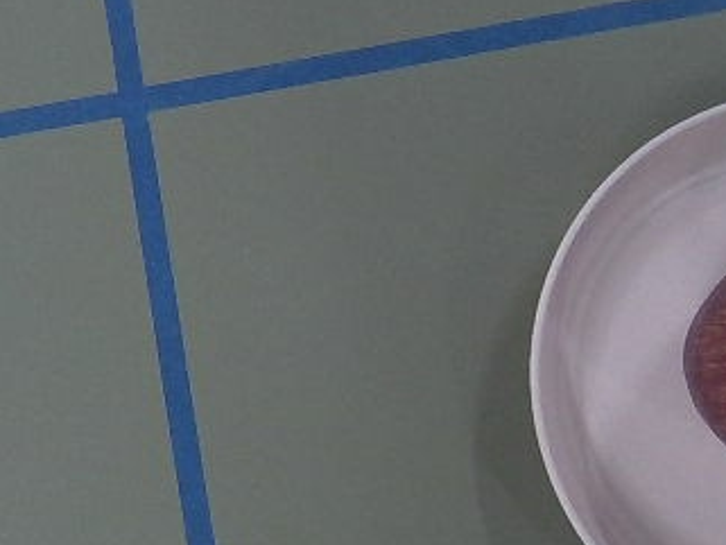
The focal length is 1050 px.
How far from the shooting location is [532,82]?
400mm

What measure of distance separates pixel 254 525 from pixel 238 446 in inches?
1.16

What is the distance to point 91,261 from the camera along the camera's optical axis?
0.393 m

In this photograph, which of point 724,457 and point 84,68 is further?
point 84,68

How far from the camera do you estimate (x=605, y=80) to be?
399 millimetres

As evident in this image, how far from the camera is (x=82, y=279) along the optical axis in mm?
392

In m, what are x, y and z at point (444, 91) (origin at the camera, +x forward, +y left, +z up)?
(0.400, -0.031, 0.068)

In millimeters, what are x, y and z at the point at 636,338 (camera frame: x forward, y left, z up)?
(381, -98, -24)

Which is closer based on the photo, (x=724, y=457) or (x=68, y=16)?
(x=724, y=457)

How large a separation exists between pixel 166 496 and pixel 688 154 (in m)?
0.224

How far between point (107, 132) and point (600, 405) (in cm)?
21.0

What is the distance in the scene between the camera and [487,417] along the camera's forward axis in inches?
15.13

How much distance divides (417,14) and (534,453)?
17.0cm

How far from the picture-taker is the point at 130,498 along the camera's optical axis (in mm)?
382

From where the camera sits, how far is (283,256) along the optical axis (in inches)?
15.46

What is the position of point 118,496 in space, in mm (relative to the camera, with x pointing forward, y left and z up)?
(382, 90, -83)

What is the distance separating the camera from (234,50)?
40.3 centimetres

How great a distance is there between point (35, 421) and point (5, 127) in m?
0.113

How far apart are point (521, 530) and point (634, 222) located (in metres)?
0.118

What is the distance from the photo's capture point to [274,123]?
1.309ft
